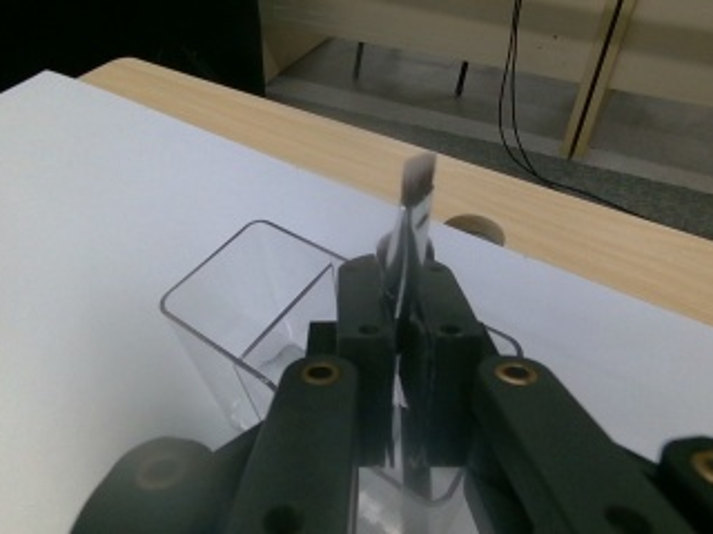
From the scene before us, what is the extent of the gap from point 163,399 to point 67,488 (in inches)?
2.39

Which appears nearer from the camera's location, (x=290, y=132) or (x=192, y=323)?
(x=192, y=323)

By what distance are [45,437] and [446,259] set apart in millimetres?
261

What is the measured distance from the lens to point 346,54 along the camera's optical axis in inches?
79.37

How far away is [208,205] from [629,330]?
0.308m

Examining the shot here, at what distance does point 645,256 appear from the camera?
0.353 m

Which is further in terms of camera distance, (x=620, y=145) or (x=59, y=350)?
(x=620, y=145)

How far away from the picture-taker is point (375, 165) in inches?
17.36

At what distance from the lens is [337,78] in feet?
6.182

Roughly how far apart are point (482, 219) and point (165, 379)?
25.9cm

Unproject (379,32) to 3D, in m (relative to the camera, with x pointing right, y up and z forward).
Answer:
(0.072, 0.724, 1.485)

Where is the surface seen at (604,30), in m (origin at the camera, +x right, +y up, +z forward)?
(0.609, 0.582, 1.186)

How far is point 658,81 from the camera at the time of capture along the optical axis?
1.209m

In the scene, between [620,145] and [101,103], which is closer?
[101,103]

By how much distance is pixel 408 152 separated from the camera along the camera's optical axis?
452mm

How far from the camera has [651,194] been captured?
1.371m

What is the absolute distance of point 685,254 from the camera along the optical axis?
13.89 inches

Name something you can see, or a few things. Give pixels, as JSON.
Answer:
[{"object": "clear plastic compartment holder", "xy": [215, 301]}]
